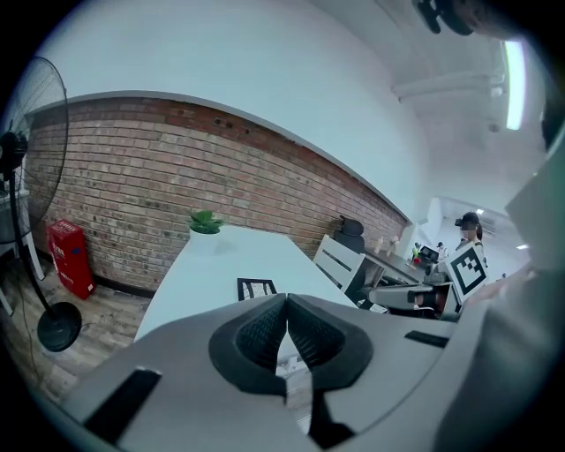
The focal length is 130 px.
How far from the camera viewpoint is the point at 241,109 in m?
0.57

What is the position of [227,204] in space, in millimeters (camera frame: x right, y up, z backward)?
(-380, 157, -837)

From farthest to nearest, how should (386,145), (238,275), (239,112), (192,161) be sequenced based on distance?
1. (386,145)
2. (192,161)
3. (239,112)
4. (238,275)

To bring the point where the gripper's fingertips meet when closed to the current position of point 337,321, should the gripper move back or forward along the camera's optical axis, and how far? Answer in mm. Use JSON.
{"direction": "back", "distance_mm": 48}

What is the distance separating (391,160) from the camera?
117.8 cm

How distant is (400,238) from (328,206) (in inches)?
86.05

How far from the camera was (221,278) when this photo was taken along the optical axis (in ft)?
1.23

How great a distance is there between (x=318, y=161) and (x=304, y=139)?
10.49 inches

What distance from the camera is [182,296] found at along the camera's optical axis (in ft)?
0.85

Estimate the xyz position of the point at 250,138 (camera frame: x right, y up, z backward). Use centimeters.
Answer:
(-22.4, 58.6, -76.0)

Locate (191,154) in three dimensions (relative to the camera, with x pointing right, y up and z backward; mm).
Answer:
(-568, 450, -653)

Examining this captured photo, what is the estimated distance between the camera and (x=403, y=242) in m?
2.11

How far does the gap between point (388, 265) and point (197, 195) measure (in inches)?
70.90

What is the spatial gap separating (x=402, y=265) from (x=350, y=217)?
0.93 metres

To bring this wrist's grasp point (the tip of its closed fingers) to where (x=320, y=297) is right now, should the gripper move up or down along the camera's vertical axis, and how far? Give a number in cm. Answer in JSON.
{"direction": "down", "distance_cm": 18.7}

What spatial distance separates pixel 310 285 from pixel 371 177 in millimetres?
1200

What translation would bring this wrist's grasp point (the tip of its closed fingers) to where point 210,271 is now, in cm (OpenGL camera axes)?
(-24.7, -8.7, -27.8)

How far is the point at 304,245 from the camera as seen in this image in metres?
1.20

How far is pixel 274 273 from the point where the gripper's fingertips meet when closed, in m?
0.41

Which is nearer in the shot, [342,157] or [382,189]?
[342,157]

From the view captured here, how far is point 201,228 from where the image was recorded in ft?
1.32

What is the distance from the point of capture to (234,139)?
2.380 feet

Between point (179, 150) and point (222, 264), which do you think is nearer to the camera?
point (222, 264)

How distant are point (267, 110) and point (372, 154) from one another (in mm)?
1027

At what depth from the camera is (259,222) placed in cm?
96.6

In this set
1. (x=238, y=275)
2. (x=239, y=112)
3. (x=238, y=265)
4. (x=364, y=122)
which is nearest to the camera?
(x=238, y=275)

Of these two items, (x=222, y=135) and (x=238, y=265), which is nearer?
(x=238, y=265)
